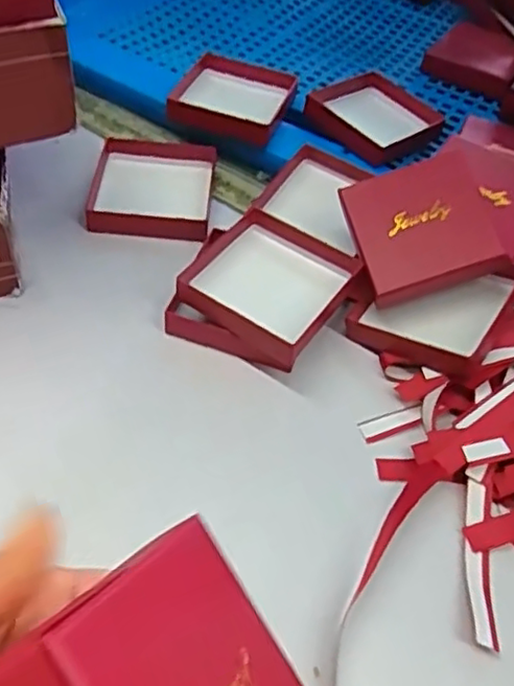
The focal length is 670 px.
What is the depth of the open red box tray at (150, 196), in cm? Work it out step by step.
Edge pixels: (89, 187), (210, 198)
Actual span ≈ 9.7 cm
Span in the image = sqrt((210 - 89)^2 + (198 - 187)^2) = 121 px
Distance from the camera = focal length * actual span / span in the image = 670 * 9.7 / 121 = 53.7 cm
